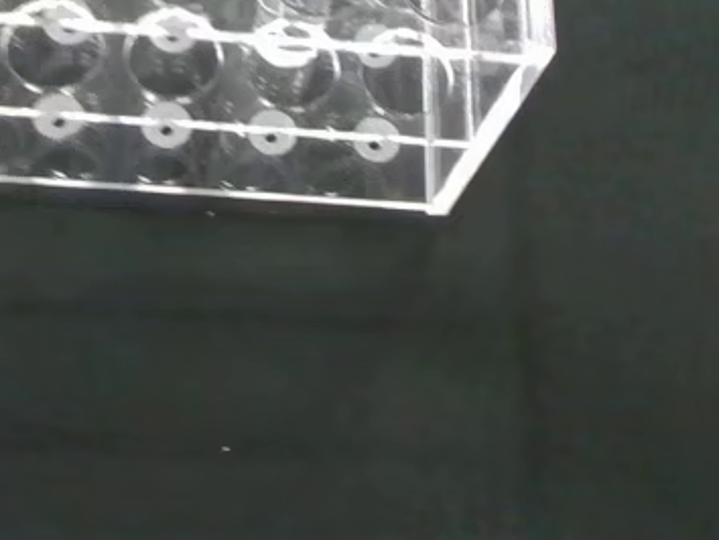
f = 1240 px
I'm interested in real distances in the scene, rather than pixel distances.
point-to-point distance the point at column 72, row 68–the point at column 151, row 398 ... 3 in
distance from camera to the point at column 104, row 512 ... 10 in
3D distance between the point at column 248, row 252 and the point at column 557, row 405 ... 3 in
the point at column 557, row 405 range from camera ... 11 in
